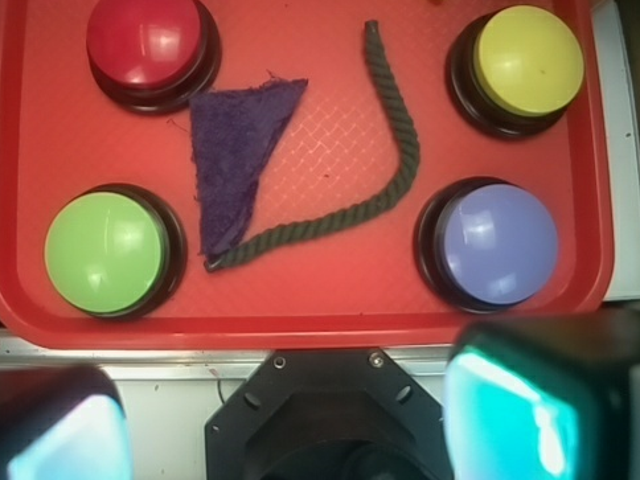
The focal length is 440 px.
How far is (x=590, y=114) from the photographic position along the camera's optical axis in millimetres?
288

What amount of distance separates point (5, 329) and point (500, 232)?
32.3 centimetres

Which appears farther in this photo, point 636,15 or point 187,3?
point 636,15

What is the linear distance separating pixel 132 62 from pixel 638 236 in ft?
1.190

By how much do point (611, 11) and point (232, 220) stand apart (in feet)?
1.055

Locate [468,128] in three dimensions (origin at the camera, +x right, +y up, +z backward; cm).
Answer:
(10.0, 7.5, -29.6)

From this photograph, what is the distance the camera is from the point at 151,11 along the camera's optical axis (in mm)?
251

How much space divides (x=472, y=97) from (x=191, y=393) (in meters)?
0.261

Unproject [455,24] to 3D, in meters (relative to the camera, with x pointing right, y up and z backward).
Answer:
(0.094, 0.149, -0.299)

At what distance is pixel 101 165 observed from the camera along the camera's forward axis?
0.895ft

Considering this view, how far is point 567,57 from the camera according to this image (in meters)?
0.264

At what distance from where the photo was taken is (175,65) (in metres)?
0.256

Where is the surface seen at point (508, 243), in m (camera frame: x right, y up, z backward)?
(0.109, -0.002, -0.256)

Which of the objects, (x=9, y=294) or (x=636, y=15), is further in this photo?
(x=636, y=15)

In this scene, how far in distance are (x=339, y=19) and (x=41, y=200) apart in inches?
9.12

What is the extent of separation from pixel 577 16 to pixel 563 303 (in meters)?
0.196

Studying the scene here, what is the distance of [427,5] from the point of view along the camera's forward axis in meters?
0.297

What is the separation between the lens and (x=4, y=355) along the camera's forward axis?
0.272m

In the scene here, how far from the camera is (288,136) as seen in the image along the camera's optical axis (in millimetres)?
285

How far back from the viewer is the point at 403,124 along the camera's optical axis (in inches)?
11.31
